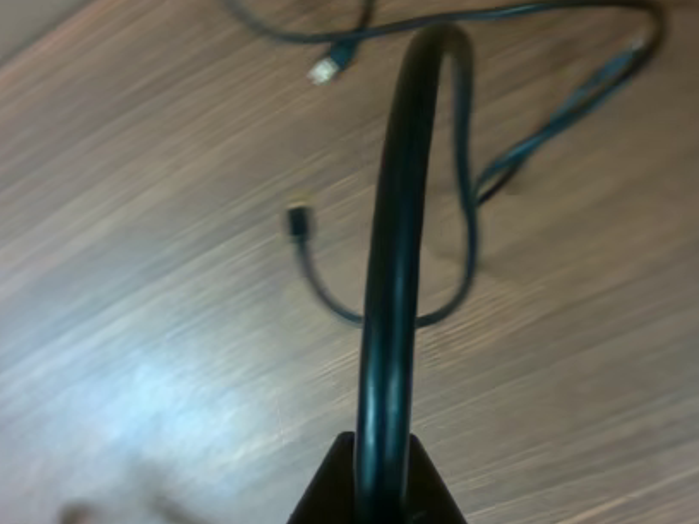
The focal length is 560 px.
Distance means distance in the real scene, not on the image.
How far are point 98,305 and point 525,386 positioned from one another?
0.326m

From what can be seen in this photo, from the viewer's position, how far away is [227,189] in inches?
16.49

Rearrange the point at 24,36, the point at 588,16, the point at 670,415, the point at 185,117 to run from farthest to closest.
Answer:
1. the point at 24,36
2. the point at 185,117
3. the point at 588,16
4. the point at 670,415

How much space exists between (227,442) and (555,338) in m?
0.243

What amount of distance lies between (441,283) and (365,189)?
8.4cm

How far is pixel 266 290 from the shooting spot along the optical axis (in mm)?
407

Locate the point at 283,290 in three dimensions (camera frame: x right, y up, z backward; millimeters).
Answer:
(-47, -20, -403)

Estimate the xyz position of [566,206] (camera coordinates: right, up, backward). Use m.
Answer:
(0.141, 0.036, -0.352)

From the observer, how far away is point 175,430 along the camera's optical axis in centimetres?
42.2

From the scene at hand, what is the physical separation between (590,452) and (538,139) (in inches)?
8.02

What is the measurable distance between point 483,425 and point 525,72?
0.773 ft

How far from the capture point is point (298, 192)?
403 millimetres

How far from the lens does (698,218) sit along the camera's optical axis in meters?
0.331

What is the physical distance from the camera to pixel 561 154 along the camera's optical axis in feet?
1.162

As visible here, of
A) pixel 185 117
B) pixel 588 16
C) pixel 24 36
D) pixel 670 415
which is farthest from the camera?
pixel 24 36

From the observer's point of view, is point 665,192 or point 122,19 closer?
point 665,192

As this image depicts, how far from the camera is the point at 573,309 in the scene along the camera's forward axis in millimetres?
349

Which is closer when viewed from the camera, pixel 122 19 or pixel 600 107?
pixel 600 107

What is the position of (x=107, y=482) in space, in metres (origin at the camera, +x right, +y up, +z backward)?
(-0.185, -0.169, -0.436)

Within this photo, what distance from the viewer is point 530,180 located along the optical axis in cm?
35.9

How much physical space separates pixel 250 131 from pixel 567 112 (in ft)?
0.735

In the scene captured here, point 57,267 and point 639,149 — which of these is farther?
point 57,267

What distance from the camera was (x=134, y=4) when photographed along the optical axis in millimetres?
448
